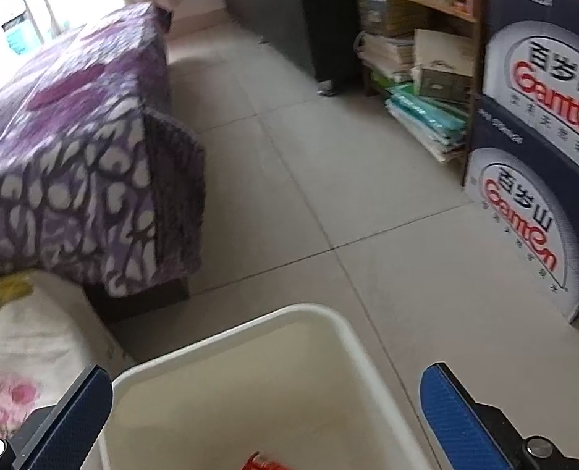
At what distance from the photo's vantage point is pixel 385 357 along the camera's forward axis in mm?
545

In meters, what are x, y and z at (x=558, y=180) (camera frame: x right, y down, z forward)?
(0.410, -0.091, 0.472)

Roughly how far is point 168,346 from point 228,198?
14.70 inches

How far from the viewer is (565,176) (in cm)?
45.3

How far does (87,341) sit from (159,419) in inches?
5.31

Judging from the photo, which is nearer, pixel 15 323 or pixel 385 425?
pixel 385 425

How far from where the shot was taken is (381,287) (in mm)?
632

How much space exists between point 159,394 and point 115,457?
0.072 meters

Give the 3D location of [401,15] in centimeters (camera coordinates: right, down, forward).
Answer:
(28.6, -55.4, 81.3)

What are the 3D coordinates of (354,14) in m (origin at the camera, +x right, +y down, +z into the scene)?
(0.186, -0.614, 0.923)

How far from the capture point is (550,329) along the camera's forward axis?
517 mm

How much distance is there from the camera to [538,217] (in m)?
0.540

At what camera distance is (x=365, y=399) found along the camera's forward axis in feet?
0.939

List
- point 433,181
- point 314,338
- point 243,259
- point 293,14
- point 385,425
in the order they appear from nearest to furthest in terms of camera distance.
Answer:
point 385,425 < point 314,338 < point 243,259 < point 433,181 < point 293,14

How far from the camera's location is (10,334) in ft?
1.132

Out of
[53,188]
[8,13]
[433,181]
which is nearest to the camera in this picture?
[53,188]

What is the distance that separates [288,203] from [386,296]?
30.6cm

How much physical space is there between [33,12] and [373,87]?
2189 millimetres

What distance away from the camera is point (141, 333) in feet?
2.075

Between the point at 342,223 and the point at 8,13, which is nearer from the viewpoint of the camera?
the point at 342,223

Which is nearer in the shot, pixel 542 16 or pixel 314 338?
pixel 314 338

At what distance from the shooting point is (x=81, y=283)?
0.497 metres

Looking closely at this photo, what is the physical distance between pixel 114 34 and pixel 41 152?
0.663 metres
